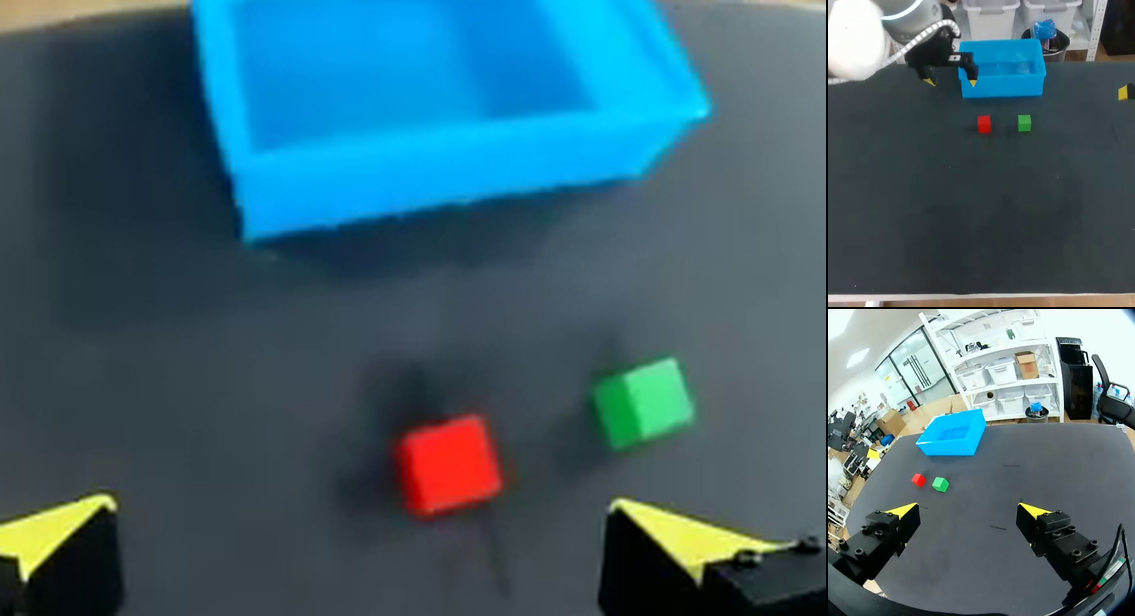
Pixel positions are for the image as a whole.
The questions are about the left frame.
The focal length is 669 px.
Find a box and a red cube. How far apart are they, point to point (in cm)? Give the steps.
Box: pixel (445, 172), depth ≈ 28.8 cm
Red cube: pixel (451, 459), depth ≈ 24.5 cm
Offset across the image ≈ 11.4 cm
Depth offset = 28.8 - 24.5 = 4.3 cm
Distance = √(offset across the image² + depth offset²) = √(11.4² + 4.3²) = 12.2 cm
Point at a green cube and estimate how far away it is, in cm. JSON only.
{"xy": [643, 402], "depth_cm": 26.7}
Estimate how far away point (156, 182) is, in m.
0.306
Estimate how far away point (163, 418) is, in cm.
26.0
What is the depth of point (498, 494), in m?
0.270
